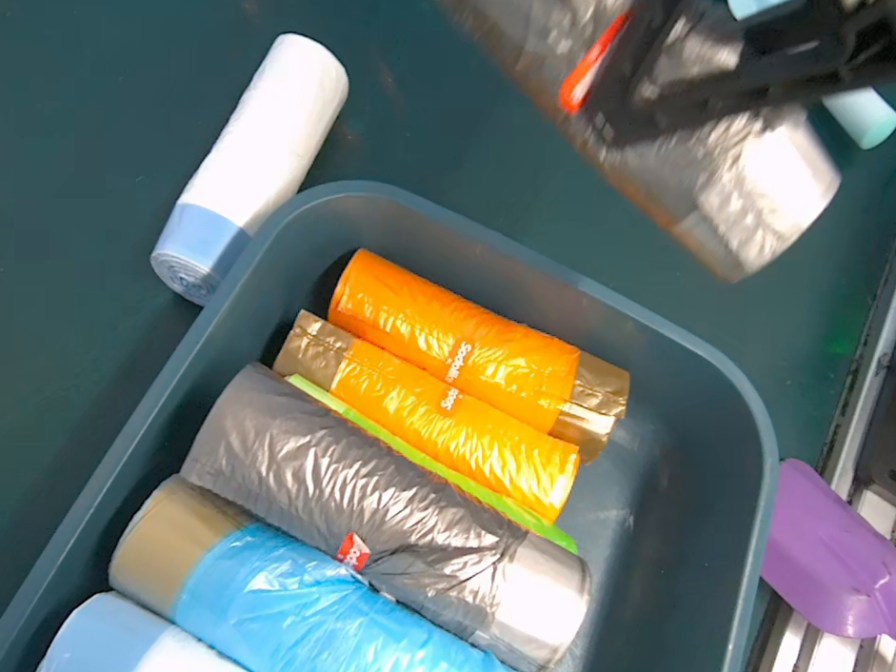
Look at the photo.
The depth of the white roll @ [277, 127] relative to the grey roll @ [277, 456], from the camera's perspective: farther.
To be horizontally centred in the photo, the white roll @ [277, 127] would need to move right.
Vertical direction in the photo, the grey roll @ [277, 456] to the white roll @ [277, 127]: up.
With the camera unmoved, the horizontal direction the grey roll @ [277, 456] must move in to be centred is right.
